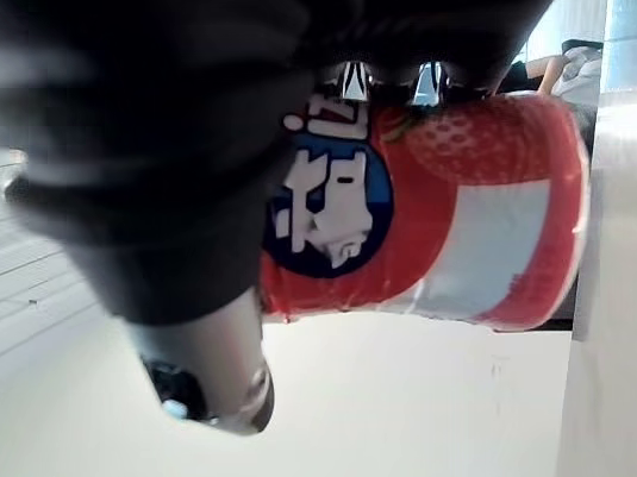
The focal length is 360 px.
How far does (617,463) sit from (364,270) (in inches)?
9.55

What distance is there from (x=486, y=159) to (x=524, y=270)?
30mm

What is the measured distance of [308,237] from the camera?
3.52 inches

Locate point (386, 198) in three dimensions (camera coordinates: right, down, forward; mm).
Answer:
(17, -10, 89)

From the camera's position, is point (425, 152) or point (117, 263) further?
point (425, 152)

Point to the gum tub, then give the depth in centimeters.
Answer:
(476, 221), 8.9 centimeters

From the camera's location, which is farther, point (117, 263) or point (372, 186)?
point (372, 186)

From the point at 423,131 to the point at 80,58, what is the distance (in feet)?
0.246

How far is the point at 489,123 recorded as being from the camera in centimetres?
9.4

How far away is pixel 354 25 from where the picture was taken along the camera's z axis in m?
0.064

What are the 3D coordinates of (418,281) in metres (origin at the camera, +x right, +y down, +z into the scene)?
(0.026, 0.011, 0.094)

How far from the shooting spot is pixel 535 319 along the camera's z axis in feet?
0.326

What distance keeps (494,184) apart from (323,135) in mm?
44

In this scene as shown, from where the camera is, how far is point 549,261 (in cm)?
9.1

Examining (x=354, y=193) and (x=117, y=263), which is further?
(x=354, y=193)

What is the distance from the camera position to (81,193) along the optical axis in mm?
55

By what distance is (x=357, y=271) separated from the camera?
0.092 metres

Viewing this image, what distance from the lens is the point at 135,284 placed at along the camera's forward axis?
0.215 ft
